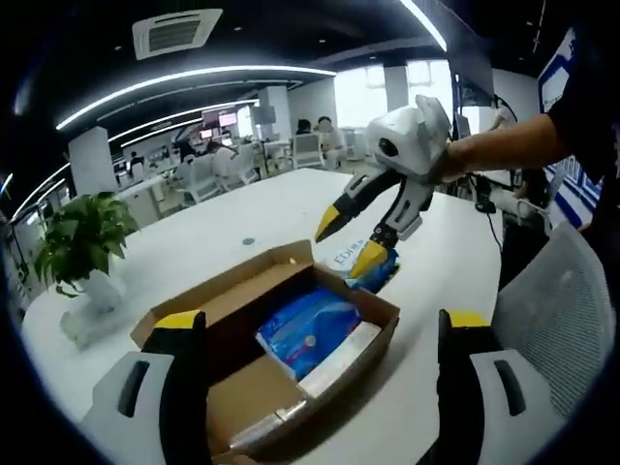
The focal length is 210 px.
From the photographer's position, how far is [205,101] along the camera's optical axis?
15.938 feet

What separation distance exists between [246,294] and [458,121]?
1.060 m

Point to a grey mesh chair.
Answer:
(552,309)

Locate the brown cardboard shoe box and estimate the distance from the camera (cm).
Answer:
(232, 387), 20.3 cm

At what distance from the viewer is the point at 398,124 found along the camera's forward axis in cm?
15.9

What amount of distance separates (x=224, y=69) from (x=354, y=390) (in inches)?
200.64

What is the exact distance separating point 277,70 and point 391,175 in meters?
5.839

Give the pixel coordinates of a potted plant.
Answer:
(82,237)

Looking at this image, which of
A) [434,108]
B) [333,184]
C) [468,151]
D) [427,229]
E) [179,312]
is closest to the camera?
[434,108]

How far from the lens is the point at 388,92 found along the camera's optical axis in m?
4.269

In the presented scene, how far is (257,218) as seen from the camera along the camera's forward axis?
696mm

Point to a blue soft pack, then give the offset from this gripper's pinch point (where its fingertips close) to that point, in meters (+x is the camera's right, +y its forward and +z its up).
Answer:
(309, 329), offset (-0.008, 0.111, -0.081)

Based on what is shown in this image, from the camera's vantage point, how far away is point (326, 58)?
397.2 centimetres

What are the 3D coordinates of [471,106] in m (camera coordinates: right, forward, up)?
(1.387, 1.231, 1.081)

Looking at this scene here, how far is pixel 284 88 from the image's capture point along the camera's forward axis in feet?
19.248

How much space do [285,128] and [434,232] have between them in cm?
680.7

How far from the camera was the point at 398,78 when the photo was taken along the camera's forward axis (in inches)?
155.37

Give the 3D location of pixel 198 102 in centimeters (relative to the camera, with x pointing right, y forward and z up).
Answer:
(-367.6, 465.8, 377.0)

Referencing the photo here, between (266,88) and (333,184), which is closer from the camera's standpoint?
(333,184)

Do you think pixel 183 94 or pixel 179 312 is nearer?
pixel 179 312

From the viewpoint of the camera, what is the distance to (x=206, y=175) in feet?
7.659
